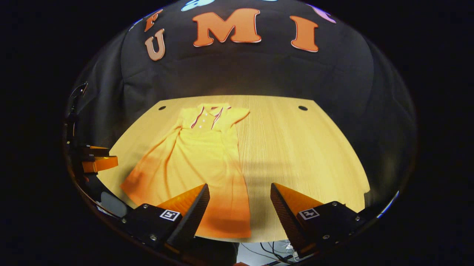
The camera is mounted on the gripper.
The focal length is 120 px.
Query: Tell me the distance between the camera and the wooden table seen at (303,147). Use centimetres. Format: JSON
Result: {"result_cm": 31.7}
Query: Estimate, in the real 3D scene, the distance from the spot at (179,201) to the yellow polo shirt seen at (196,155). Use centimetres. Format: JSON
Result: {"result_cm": 21.6}
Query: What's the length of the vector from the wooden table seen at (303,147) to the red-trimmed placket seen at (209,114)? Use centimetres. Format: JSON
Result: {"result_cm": 39.7}
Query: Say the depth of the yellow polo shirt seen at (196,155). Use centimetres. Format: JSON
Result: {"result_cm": 30.1}
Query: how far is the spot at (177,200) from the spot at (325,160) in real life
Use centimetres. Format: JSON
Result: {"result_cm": 36.3}
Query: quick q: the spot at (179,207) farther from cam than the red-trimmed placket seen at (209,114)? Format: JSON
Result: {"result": false}
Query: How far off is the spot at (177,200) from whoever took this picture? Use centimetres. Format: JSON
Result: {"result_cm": 9.3}
